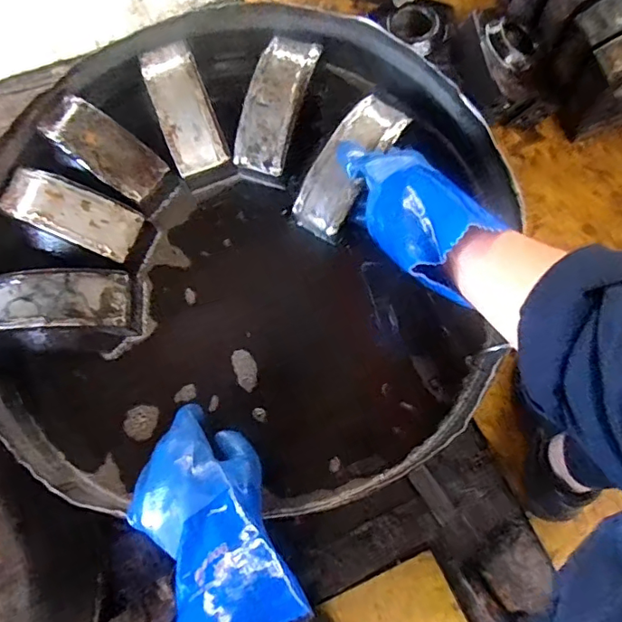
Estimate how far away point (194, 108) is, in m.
0.56
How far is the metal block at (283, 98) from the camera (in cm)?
56.9
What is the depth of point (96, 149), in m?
0.56
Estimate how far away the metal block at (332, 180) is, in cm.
56.0
